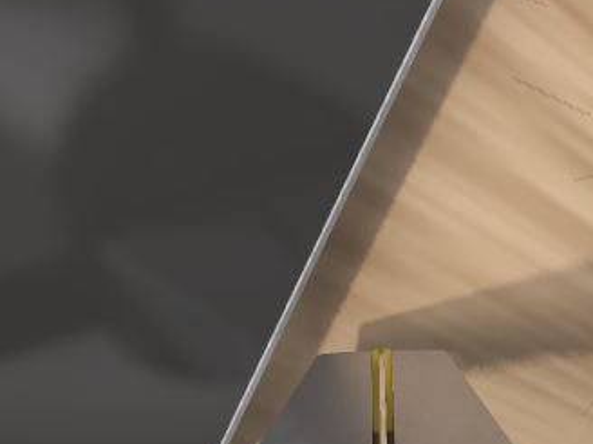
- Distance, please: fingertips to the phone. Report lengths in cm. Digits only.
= 6.4
